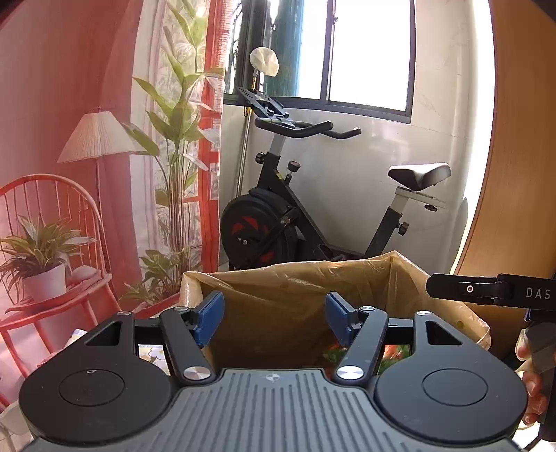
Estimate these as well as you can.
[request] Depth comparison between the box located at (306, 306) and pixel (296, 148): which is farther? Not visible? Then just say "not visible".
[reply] pixel (296, 148)
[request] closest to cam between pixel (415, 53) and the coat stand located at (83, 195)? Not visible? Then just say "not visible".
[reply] not visible
